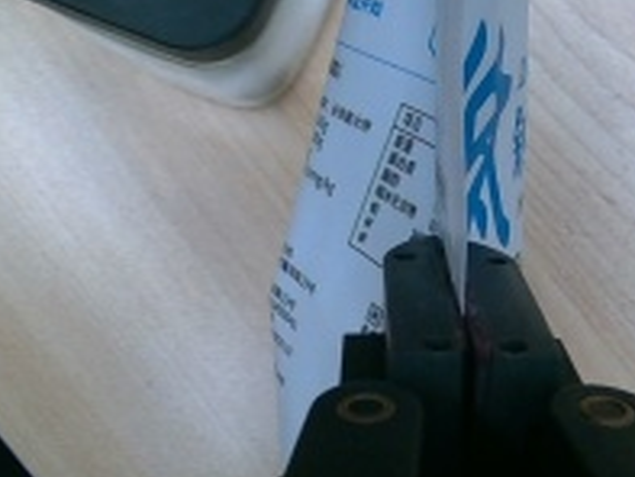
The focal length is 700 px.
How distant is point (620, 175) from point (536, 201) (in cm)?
2.9

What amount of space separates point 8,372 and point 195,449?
69mm

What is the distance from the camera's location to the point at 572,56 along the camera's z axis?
226 mm

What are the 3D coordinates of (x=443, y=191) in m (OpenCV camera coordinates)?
(0.018, -0.006, 0.097)

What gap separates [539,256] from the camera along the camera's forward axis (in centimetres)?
22.8

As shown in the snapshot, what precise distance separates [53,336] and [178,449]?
5.7cm

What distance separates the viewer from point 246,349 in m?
0.238

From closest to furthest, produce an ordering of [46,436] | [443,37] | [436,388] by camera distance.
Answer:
[436,388] < [443,37] < [46,436]

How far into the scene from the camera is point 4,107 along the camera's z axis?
0.802 ft

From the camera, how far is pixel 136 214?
0.790 feet

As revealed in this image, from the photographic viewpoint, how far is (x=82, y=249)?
24.3 centimetres

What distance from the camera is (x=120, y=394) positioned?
243 mm

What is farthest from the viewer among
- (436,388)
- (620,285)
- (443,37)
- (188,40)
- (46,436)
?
(46,436)

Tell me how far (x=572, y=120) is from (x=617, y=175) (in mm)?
24

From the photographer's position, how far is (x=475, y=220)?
0.097 meters

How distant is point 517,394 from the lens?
0.073 m

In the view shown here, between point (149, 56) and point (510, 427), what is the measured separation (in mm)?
191

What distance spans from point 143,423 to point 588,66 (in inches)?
7.53

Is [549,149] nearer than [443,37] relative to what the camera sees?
No

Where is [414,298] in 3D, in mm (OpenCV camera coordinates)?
(12, 7, 85)

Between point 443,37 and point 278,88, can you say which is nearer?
point 443,37

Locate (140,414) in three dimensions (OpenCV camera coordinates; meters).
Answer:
(-0.060, 0.060, 0.243)

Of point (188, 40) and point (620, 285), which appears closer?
point (188, 40)
